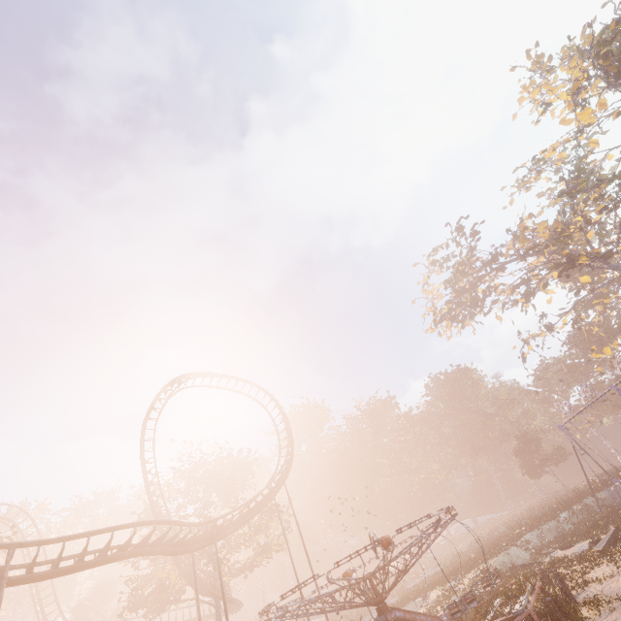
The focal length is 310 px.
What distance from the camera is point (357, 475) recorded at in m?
67.4

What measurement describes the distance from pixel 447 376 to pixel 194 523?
58.8 metres

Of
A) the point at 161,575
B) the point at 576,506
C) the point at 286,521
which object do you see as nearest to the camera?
the point at 161,575

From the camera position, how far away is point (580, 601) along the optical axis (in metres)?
10.5

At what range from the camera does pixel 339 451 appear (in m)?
73.9

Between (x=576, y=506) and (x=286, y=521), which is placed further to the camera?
(x=286, y=521)

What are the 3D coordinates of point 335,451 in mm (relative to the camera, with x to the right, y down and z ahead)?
(6236, 35579, 78250)

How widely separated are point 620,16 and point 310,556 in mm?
89282

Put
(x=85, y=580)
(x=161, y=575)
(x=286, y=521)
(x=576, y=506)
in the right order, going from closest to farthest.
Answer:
(x=161, y=575)
(x=576, y=506)
(x=286, y=521)
(x=85, y=580)

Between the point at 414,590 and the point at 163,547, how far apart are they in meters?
27.6

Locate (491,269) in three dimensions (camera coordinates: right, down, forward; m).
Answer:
(18.14, -4.13, 31.12)

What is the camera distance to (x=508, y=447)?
199 feet

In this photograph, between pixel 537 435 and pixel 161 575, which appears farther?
pixel 537 435

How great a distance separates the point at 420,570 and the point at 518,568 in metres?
41.4

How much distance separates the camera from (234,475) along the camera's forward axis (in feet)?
108

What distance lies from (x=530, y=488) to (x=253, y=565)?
57256 millimetres

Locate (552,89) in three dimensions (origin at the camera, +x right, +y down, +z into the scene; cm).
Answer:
(2661, -2426, 3412)

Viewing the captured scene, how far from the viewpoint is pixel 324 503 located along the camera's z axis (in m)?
71.1

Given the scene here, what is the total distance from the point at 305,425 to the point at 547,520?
188ft

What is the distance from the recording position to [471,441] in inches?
2306

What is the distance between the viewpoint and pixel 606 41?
98.4 feet

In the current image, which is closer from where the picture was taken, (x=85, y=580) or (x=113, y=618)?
(x=113, y=618)

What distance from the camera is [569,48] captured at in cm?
2723
